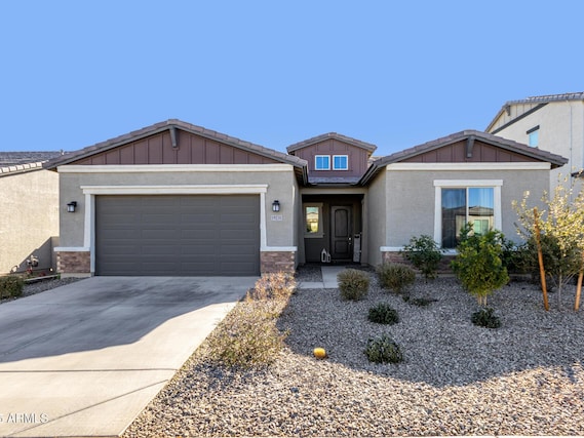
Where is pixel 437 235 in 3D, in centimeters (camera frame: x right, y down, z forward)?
(387, 43, 893)

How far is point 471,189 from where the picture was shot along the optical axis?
8932 millimetres

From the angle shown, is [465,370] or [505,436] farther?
[465,370]

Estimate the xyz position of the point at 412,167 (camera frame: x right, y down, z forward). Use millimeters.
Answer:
(3197, -1366, 8987)

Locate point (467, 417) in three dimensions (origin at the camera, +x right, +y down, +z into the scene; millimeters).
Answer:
(1487, 1686, 2844)

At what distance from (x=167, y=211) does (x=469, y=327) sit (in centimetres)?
803

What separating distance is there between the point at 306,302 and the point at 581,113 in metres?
13.1

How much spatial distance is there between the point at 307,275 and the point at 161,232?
4.33 meters

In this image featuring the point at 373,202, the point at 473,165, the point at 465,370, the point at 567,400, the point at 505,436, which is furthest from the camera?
the point at 373,202

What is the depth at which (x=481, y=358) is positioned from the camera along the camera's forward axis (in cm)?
400

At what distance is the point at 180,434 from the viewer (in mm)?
2730

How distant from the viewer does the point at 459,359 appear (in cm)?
399

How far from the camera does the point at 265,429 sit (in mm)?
2757

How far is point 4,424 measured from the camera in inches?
114

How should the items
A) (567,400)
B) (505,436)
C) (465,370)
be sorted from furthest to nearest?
1. (465,370)
2. (567,400)
3. (505,436)

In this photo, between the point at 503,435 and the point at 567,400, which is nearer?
the point at 503,435

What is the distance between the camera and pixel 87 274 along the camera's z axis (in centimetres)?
968

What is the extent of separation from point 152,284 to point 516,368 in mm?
7678

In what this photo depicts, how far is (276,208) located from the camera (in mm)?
9309

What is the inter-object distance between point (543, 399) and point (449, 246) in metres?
6.21

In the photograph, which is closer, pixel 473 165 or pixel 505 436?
pixel 505 436

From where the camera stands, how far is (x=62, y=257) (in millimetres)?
9673

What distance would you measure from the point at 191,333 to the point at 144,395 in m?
1.60
